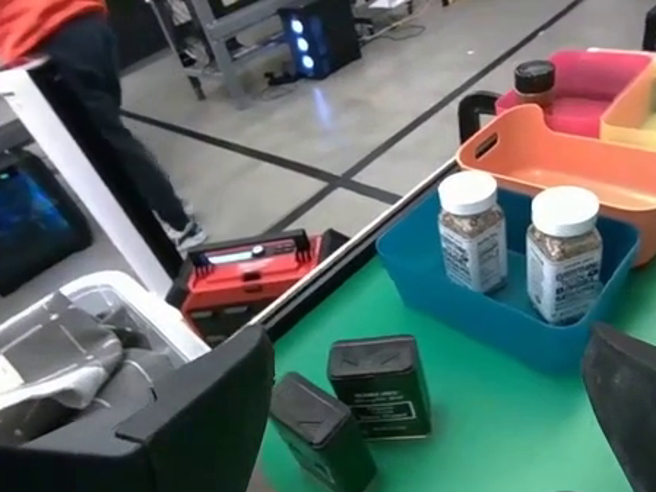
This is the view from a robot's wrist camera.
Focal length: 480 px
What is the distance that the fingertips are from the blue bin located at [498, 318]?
253 mm.
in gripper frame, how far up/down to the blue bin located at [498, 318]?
101 mm down.
